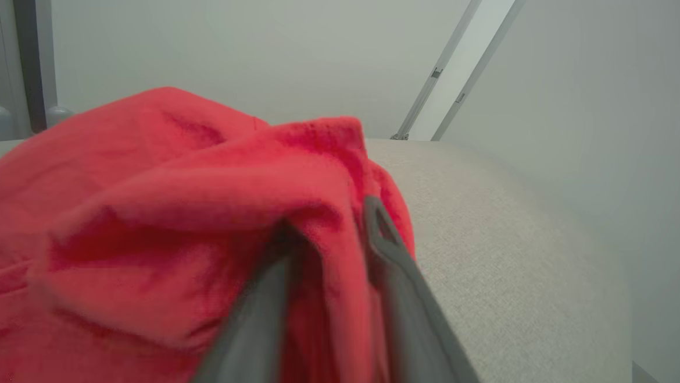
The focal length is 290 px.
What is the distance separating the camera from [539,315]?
0.29 meters

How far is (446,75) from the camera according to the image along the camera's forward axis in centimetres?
107.3

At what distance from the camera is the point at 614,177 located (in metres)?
0.71

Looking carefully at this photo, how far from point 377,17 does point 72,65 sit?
684mm

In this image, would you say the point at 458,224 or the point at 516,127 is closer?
the point at 458,224

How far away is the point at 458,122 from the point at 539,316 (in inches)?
34.08

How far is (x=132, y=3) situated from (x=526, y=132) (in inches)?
38.69

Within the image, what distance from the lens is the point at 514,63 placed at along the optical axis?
0.82 metres

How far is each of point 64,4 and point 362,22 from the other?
614 mm

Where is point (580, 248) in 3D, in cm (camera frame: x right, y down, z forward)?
(42.8, 10.2, 49.3)

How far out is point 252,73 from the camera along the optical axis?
65.2 cm

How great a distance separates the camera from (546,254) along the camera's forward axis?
1.343 feet

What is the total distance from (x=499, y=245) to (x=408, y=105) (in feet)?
2.83

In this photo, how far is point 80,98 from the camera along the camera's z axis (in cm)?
47.8

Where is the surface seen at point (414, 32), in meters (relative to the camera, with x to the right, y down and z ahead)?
(0.233, -0.503, 0.884)

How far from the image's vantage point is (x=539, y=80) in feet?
2.58

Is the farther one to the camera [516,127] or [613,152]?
[516,127]

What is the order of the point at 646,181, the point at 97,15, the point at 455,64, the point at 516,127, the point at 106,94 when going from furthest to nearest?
1. the point at 455,64
2. the point at 516,127
3. the point at 646,181
4. the point at 106,94
5. the point at 97,15

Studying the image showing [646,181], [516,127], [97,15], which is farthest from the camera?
[516,127]

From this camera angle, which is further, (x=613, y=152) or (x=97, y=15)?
(x=613, y=152)

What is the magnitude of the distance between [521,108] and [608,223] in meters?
0.39

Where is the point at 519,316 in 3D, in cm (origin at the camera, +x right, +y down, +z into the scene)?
(17.8, 12.4, 27.8)

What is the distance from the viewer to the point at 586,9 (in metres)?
0.67
